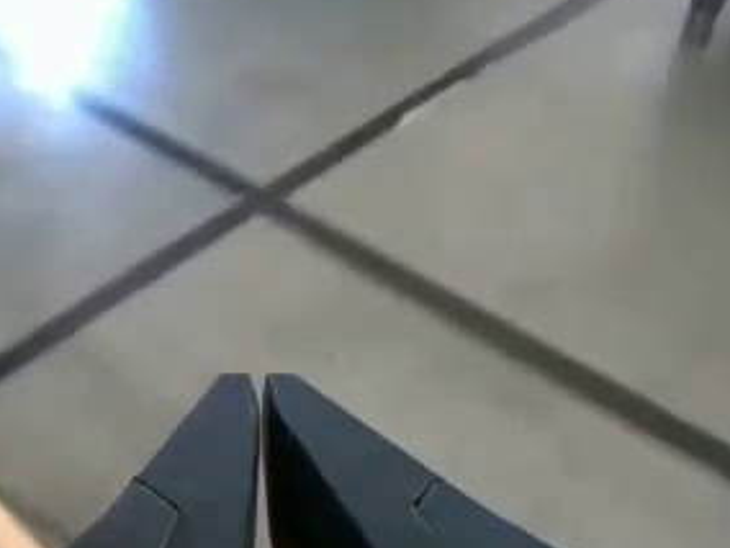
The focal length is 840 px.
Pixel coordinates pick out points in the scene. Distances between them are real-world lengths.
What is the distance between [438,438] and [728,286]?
75.4cm

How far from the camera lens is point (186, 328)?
1757 mm

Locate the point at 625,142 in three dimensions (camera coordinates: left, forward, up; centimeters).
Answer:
(-64.7, 232.3, 33.6)

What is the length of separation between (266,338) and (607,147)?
1080 mm

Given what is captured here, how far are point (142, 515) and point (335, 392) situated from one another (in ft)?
5.242

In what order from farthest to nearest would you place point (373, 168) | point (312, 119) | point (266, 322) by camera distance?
point (312, 119) → point (373, 168) → point (266, 322)

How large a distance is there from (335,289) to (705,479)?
772mm

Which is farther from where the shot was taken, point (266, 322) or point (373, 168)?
point (373, 168)

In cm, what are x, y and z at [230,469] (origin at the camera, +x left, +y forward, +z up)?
(1.3, 7.7, -1.8)

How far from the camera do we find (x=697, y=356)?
1767 mm

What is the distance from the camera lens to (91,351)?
169.2 centimetres

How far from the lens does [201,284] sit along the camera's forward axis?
1864 millimetres

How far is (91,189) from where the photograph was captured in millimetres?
2116

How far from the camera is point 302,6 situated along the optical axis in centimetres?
293.6

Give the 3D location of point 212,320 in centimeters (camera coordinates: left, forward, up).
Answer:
(33.2, 178.0, -9.9)

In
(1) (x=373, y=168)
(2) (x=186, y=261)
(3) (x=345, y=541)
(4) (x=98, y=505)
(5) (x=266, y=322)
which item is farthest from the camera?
(1) (x=373, y=168)

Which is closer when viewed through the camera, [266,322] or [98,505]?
[98,505]

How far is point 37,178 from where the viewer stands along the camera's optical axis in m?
2.151

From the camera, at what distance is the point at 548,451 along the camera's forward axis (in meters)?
1.578

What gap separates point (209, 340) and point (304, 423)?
1680mm

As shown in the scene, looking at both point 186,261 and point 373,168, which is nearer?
point 186,261

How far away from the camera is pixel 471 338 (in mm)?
1778

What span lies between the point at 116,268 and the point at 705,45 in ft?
6.140
